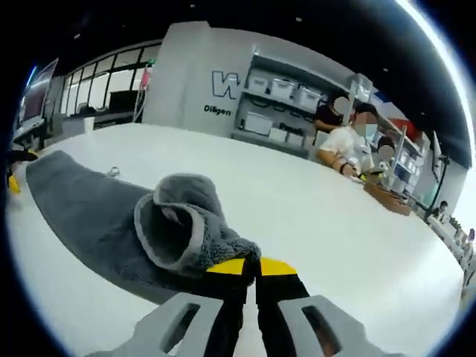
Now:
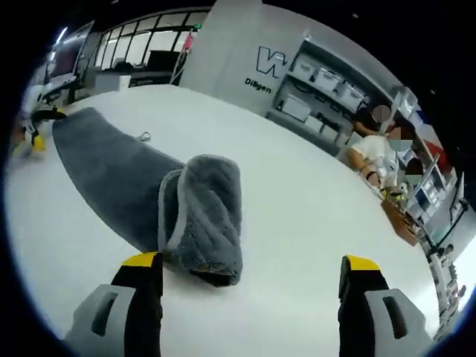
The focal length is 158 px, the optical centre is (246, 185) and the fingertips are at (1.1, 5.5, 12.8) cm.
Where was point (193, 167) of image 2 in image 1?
[165, 189]
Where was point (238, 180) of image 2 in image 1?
[214, 194]
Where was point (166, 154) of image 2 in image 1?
[136, 184]
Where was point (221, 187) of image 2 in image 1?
[198, 203]
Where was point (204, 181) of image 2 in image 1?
[180, 200]
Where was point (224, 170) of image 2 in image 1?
[197, 186]
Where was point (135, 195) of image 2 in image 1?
[111, 227]
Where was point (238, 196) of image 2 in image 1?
[218, 209]
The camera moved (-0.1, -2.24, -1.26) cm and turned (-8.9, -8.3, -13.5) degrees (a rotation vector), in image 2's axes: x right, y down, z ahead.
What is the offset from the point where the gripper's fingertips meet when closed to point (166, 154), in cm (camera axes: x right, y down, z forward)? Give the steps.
Same point in image 1: (136, 184)
Lens distortion: noticeable, but triangulation still works here
Without the rotation = (136, 184) rotated by (8.9, 8.3, 13.5) degrees = (171, 139)
Shift in y = 139 − 154 = -15 px
Pixels from centre = 139 − 185 = -46 px
Depth = (focal length × move down − pixels from centre × move ahead) ÷ shift = (158 × (-2.24) − (-46) × (-1.26)) ÷ (-15) = (-353.92 − 57.96) ÷ (-15) = -411.88 ÷ (-15) = 27.5 cm
Right of the camera ≈ -15.8 cm
Down from the camera ≈ -6.1 cm
From the fingertips = (right, down, depth) − fingertips = (-15.8, -6.1, 27.5) − (1.1, 5.5, 12.8) = (-16.9, -11.6, 14.7) cm
Would closing now pinch that exact spot? no
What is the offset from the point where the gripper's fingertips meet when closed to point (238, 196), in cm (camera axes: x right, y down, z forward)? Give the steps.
Same point in image 1: (218, 209)
Lens distortion: small
Without the rotation = (218, 209) rotated by (8.9, 8.3, 13.5) degrees = (239, 180)
Shift in y = 180 − 196 = -16 px
Pixels from centre = 180 − 185 = -5 px
Depth = (focal length × move down − pixels from centre × move ahead) ÷ shift = (158 × (-2.24) − (-5) × (-1.26)) ÷ (-16) = (-353.92 − 6.3) ÷ (-16) = -360.22 ÷ (-16) = 22.5 cm
Right of the camera = (x − centre x) × depth ÷ focal length = (238 − 246) × 22.5 ÷ 158 = -1.1 cm
Down from the camera = (y − centre y) × depth ÷ focal length = (196 − 185) × 22.5 ÷ 158 = 1.6 cm
From the fingertips = (right, down, depth) − fingertips = (-1.1, 1.6, 22.5) − (1.1, 5.5, 12.8) = (-2.2, -3.9, 9.7) cm
Would closing now pinch that exact spot? no
